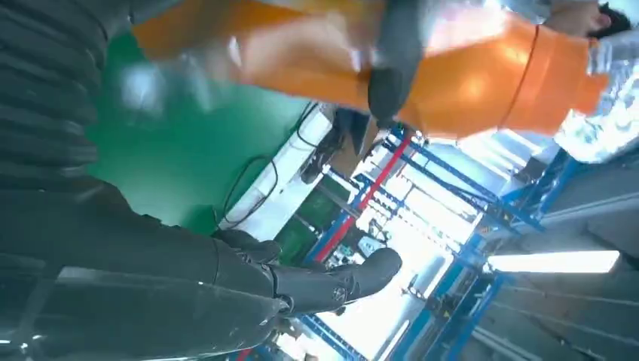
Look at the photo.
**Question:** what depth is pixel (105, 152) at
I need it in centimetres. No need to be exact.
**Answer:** ~39 centimetres.

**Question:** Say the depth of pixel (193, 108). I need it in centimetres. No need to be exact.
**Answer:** ~48 centimetres.

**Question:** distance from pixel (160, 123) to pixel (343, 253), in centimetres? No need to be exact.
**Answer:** ~434 centimetres.

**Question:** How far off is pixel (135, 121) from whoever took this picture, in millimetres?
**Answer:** ~402 millimetres.

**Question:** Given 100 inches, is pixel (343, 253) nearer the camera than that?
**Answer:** No.

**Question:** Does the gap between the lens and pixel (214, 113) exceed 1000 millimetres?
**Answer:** No.

